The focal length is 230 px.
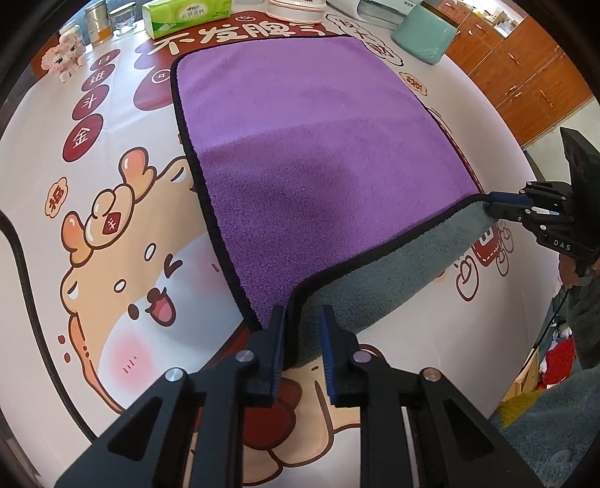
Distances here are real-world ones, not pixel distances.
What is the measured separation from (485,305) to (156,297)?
294mm

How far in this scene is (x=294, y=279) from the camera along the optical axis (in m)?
0.140

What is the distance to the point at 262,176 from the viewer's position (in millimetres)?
151

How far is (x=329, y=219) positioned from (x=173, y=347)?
5.17 inches

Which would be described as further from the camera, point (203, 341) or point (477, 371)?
point (477, 371)

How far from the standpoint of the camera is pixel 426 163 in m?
0.196

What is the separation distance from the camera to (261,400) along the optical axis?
61 millimetres

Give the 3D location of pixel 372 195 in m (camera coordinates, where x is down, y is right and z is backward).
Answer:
(-0.045, 0.058, -0.168)

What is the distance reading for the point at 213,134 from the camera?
15.1 centimetres

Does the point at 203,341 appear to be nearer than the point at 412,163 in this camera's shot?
Yes

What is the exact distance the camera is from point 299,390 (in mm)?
129

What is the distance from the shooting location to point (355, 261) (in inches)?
5.38

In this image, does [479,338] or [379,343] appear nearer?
[379,343]

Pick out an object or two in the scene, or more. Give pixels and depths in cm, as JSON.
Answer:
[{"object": "grey underside", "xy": [394, 270], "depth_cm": 14.1}, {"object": "purple towel", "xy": [319, 158], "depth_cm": 16.5}, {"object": "printed cartoon cloth", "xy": [124, 240], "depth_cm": 12.5}]

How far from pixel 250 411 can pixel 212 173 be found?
6.28 inches

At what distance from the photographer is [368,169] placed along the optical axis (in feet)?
0.569

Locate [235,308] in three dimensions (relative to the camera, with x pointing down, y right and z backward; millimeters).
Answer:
(32, -38, -133)

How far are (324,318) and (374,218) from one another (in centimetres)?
9.5
